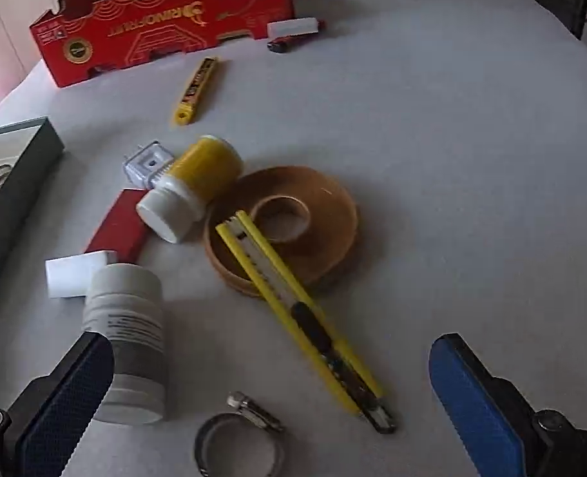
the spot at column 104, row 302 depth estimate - 16.0 cm
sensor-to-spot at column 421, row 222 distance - 21.8 cm
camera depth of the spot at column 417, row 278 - 19.6 cm
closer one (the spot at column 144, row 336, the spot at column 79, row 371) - the spot at column 79, row 371
